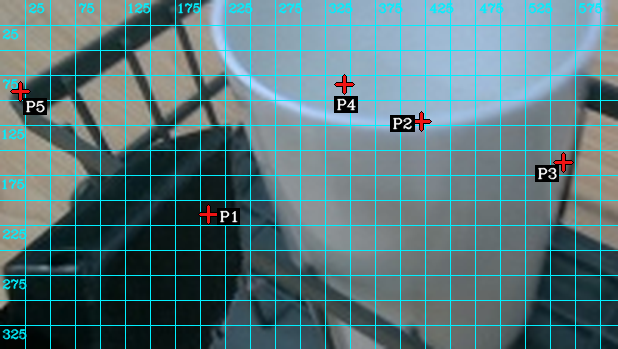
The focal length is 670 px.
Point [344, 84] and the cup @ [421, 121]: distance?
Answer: Roughly 2.9 in
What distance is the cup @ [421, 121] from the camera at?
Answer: Roughly 3.9 in
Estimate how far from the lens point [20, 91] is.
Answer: Roughly 7.5 in
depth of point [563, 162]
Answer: Roughly 4.9 in
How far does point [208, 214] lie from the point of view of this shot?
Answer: Roughly 3.5 in
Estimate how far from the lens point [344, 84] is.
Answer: Roughly 6.8 in
